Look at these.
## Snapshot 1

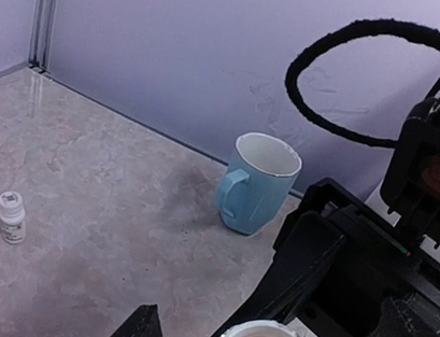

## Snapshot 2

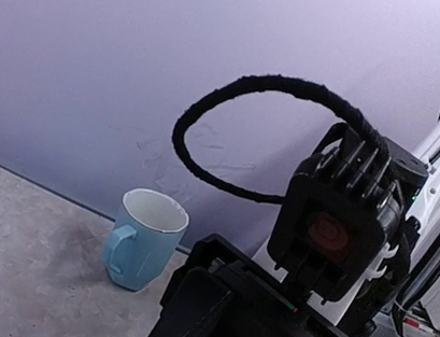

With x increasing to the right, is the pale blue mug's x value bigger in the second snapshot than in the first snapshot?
no
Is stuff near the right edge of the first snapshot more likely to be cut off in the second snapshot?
no
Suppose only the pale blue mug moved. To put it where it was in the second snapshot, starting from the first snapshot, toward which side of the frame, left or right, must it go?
left
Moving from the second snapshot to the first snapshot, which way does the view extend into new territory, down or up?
down
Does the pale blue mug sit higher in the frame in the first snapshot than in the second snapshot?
yes
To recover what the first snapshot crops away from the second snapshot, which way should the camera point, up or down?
up
